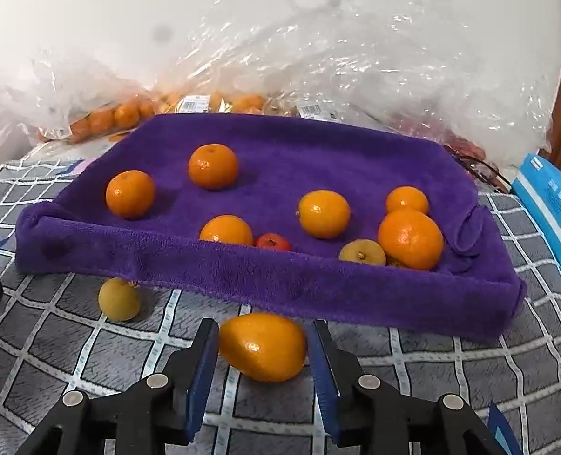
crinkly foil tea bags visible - No.
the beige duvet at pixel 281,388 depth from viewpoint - Not in view.
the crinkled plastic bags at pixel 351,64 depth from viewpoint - 0.29 m.
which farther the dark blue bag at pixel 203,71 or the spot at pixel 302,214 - Not visible.
